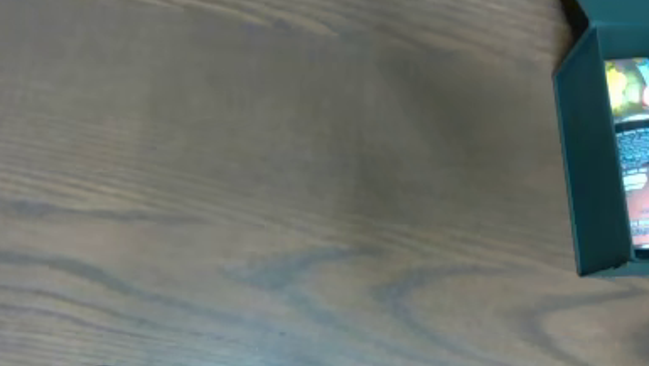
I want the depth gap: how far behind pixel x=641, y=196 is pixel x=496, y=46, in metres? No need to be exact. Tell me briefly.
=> 0.11m behind.
